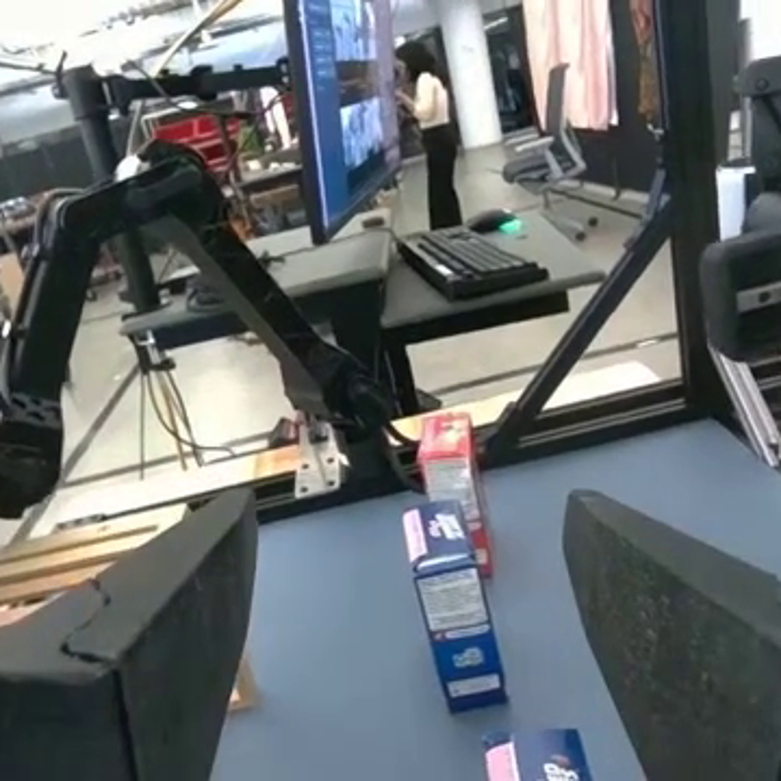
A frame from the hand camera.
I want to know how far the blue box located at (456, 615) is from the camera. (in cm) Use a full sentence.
Relative to the camera, the blue box located at (456, 615) sits at a depth of 43.6 centimetres.
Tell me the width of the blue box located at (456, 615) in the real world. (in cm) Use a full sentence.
For the blue box located at (456, 615), the width is 4.0 centimetres.
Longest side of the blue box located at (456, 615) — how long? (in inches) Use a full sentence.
In the real world, the longest dimension of the blue box located at (456, 615) is about 5.4 inches.
